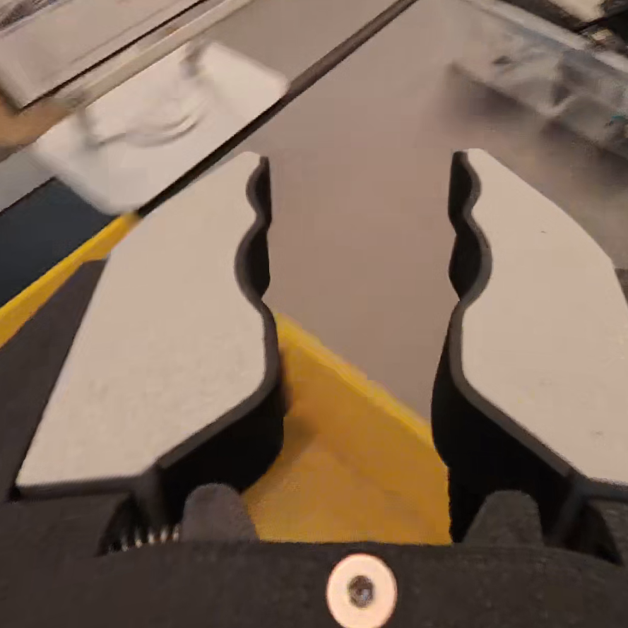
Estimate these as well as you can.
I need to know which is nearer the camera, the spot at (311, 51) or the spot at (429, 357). spot at (429, 357)
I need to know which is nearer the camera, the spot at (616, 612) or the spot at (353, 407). spot at (616, 612)
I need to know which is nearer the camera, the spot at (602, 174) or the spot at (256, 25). spot at (602, 174)
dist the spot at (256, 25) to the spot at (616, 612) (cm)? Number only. 70.9
